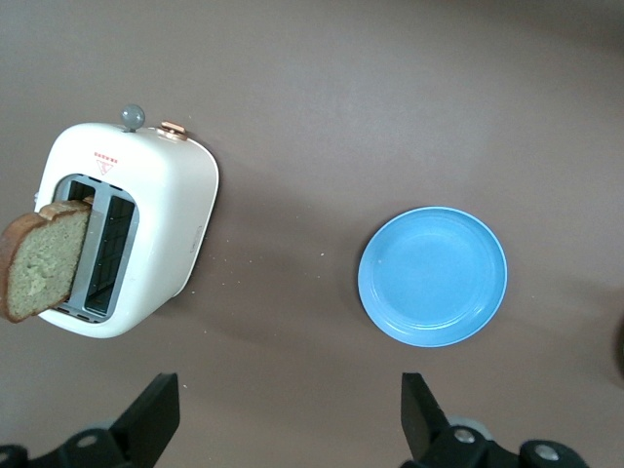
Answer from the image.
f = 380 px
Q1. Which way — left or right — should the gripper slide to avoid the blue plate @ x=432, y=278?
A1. left

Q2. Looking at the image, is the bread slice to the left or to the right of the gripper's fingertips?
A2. left

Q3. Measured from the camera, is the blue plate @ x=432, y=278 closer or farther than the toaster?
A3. farther

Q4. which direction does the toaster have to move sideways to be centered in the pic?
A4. right

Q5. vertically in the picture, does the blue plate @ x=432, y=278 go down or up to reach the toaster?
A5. up

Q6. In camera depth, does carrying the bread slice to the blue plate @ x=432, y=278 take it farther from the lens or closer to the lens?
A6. farther

